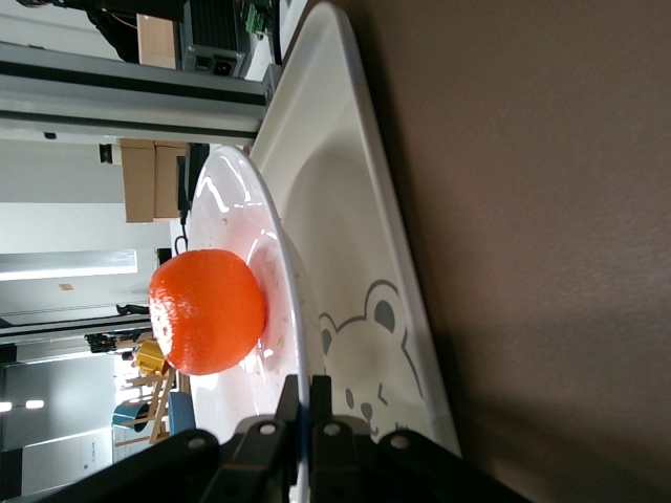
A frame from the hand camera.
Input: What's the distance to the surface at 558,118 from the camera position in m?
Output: about 0.109 m
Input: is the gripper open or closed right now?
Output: it looks closed
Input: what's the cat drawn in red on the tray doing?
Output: it's a bear-like face in grey lines, not red
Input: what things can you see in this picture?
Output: there's an orange fruit on a white plate, a pale tray with a bear drawing, a brown surface, some cardboard boxes and black gripper parts.
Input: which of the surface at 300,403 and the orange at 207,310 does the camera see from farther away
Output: the orange at 207,310
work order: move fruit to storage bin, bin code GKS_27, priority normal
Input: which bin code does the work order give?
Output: the work order gives bin code GKS_27.
